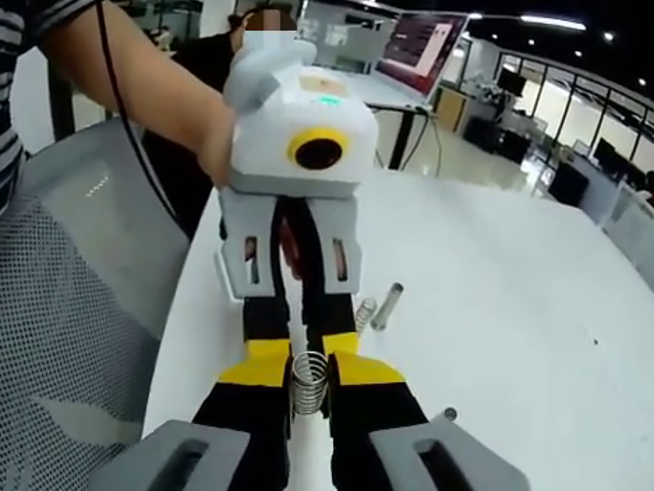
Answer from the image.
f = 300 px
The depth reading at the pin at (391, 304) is 0.265 metres.
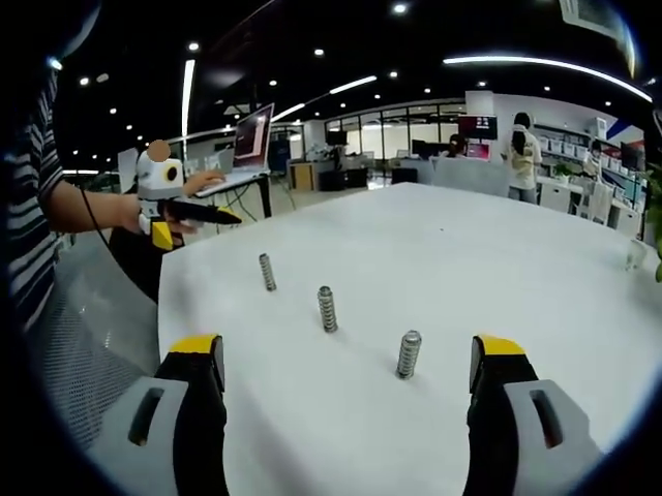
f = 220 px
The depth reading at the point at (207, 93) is 3.178 metres.
